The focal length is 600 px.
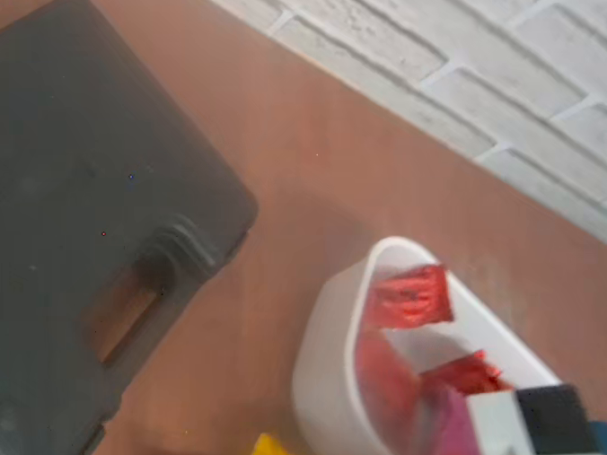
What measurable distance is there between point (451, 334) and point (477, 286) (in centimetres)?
15.9

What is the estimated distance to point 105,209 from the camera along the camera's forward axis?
31.6 centimetres

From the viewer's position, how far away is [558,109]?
766 mm

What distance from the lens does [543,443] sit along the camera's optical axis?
38.3cm

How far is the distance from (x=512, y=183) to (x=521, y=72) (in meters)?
0.148

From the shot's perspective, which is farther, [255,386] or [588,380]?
[588,380]

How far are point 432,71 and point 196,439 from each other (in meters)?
0.462

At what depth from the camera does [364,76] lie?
0.702 metres

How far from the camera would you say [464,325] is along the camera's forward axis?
540mm

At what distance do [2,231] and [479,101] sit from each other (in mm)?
589

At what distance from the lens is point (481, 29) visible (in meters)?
0.665

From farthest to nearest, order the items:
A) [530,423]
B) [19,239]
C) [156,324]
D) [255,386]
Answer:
[255,386], [530,423], [156,324], [19,239]

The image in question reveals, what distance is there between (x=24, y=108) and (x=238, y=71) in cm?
28.2

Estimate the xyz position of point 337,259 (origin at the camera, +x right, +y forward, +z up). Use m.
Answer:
(0.020, 0.554, -0.024)

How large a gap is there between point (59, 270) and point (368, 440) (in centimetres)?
21.7

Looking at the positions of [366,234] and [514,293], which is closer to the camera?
[366,234]

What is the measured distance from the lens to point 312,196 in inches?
22.09

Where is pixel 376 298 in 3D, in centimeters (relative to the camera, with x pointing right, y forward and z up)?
(4.4, 49.7, -4.7)

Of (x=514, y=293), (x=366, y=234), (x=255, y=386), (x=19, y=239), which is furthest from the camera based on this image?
(x=514, y=293)

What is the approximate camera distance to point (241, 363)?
1.428 ft

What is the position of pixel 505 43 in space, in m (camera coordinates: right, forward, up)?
(0.181, 0.681, 0.172)

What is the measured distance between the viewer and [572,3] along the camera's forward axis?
0.651 meters

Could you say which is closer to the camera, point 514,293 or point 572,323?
point 514,293
